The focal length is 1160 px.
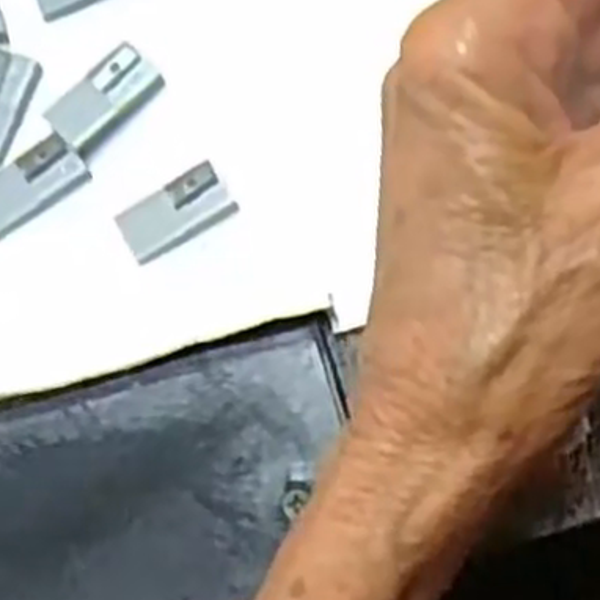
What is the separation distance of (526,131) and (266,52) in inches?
4.08

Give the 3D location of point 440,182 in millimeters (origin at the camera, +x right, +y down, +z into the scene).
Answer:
(24, -20, 197)

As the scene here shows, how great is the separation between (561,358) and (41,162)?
144mm

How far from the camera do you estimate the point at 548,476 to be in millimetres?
255

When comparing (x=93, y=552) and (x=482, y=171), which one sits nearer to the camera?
(x=482, y=171)

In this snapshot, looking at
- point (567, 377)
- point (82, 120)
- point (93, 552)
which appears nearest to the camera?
point (567, 377)

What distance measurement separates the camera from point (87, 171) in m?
0.28

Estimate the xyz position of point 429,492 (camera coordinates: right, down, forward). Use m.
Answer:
(0.022, 0.033, 0.196)

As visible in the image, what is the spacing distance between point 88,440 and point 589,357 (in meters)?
0.12

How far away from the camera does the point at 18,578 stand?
0.835 feet

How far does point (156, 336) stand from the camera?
0.863 ft

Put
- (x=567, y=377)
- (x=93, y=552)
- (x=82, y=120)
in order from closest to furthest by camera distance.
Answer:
1. (x=567, y=377)
2. (x=93, y=552)
3. (x=82, y=120)

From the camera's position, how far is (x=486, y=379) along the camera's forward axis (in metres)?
0.19

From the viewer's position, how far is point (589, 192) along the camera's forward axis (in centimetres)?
19.1

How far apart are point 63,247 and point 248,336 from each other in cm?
5.1

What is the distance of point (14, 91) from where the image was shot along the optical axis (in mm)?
285

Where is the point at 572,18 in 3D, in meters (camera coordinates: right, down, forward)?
(0.048, -0.049, 0.204)

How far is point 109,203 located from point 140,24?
45mm

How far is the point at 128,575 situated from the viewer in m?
0.25

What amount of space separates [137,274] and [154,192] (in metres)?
0.02

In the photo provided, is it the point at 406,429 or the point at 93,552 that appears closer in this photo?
the point at 406,429

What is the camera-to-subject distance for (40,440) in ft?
0.85

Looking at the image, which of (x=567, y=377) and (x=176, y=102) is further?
(x=176, y=102)
